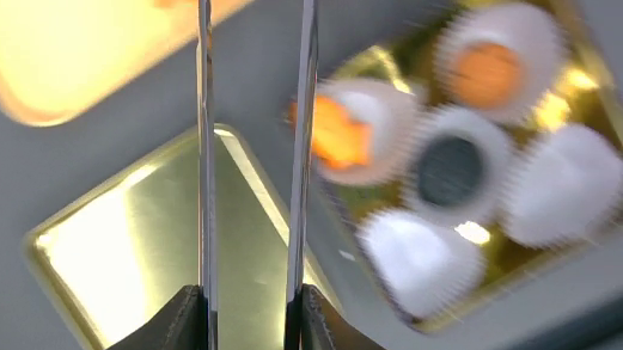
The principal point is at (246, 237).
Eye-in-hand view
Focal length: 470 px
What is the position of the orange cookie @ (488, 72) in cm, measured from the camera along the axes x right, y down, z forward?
[15.7, -10.7, 30.1]
